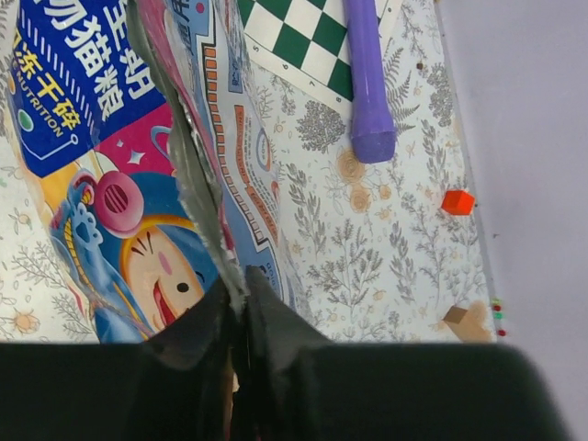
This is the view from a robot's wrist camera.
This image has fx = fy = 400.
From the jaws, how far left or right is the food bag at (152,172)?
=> Left: 39 millimetres.
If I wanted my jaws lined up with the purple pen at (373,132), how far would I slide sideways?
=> Right: 139 millimetres.
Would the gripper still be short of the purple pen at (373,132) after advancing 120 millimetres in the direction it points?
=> Yes.
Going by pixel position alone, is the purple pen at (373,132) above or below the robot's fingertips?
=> Above.
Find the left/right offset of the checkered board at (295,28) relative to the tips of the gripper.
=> Right: 56 millimetres.
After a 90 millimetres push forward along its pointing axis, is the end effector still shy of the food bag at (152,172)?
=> No.
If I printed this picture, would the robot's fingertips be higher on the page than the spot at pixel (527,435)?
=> Yes.
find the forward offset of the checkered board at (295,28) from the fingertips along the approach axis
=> 356 millimetres.
